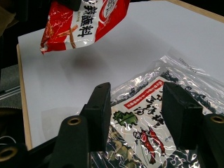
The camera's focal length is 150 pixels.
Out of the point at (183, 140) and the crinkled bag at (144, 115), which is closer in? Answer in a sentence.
Between the point at (183, 140) and the crinkled bag at (144, 115), the one closer to the camera is the point at (183, 140).
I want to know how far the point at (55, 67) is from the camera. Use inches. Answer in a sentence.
The range from the camera to the point at (55, 67) is 14 inches.
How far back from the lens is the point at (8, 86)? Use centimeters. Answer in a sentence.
In camera coordinates, the point at (8, 86) has a depth of 134 centimeters.
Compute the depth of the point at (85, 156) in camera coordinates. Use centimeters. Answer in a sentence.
The depth of the point at (85, 156) is 5 centimeters.
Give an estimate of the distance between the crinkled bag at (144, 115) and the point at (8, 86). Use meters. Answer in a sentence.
A straight line from the crinkled bag at (144, 115) to the point at (8, 86) would be 1.46 meters long.
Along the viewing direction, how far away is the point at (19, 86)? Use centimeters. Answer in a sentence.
In this image, the depth of the point at (19, 86) is roughly 133 centimeters.
